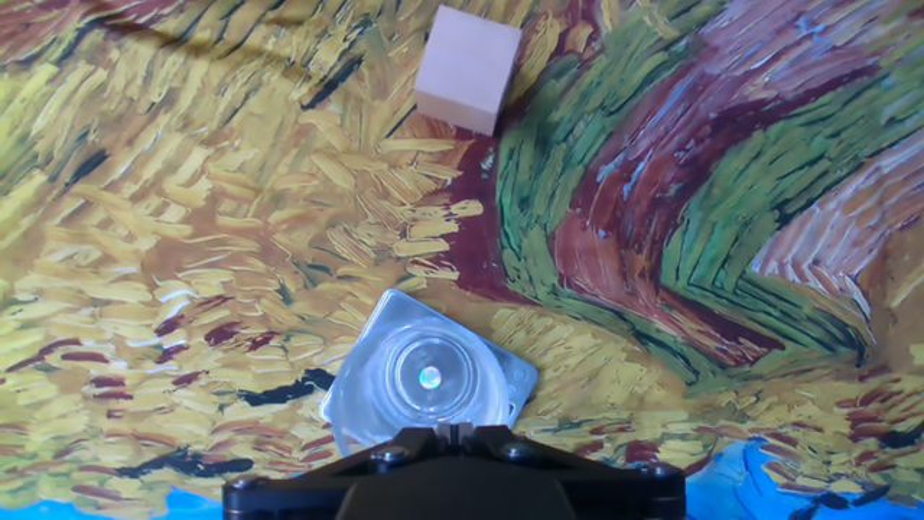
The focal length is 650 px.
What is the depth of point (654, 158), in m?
0.485
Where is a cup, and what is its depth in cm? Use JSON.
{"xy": [429, 379], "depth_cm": 46.5}
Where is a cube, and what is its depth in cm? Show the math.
Location: (469, 67)
Endpoints: (423, 57), (507, 83)
Size in the image = sqrt((507 - 423)^2 + (83 - 57)^2) = 88 px
True size ≈ 5.8 cm
Depth = focal length * true size / size in the image = 650 * 5.8 / 88 = 42.8 cm
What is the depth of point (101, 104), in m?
0.486
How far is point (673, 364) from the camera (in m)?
0.476
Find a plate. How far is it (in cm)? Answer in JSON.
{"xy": [508, 384], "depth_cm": 46.5}
